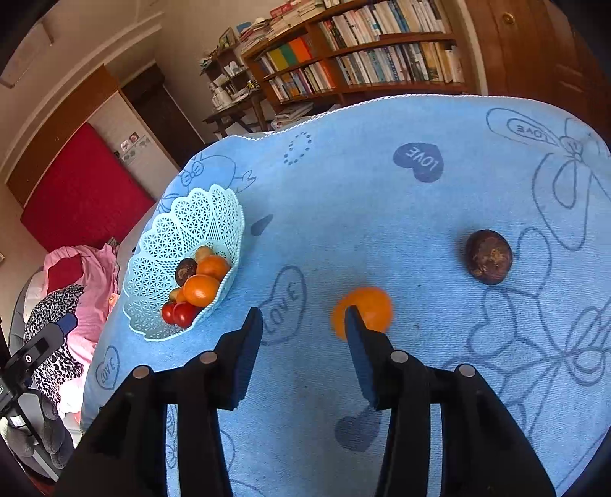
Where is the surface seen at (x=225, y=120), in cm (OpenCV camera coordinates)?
(-103.1, -173.9, 263.1)

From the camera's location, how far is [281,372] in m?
0.175

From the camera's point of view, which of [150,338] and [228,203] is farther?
[228,203]

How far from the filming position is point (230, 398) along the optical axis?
64 mm

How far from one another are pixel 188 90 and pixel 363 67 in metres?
3.785

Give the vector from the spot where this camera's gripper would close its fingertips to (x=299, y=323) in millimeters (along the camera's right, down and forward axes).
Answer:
(-4, 25, 67)

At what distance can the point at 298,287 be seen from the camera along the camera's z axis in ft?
0.716

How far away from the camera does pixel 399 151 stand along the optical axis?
266 mm

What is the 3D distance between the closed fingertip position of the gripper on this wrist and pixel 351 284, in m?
0.078

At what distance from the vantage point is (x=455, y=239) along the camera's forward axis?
17.1 centimetres

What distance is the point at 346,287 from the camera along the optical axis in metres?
0.197

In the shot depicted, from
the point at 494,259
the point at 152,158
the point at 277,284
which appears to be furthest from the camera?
the point at 152,158

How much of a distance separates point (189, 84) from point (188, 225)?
14.057ft

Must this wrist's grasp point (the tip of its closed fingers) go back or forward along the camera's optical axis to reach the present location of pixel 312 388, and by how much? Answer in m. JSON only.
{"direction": "forward", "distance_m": 0.028}

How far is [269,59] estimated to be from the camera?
1.407 meters

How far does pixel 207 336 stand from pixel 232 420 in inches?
3.95

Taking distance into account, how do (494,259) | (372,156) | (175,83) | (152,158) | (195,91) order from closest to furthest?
(494,259)
(372,156)
(152,158)
(195,91)
(175,83)

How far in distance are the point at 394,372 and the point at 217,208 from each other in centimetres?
30.5

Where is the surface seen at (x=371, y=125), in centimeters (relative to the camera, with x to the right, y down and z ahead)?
(10.5, -19.5, 31.4)

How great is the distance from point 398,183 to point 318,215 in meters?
0.097

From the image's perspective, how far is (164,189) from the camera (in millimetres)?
3083

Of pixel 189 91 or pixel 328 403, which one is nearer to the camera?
pixel 328 403

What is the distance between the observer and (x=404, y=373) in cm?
6.6

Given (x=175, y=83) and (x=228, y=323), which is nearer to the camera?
(x=228, y=323)

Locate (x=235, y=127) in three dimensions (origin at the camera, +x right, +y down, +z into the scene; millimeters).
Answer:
(-913, -1673, 2738)

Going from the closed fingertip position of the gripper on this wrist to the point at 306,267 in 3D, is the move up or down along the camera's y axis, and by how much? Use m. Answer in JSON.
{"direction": "up", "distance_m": 0.022}

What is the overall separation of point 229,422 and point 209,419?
15.6 centimetres
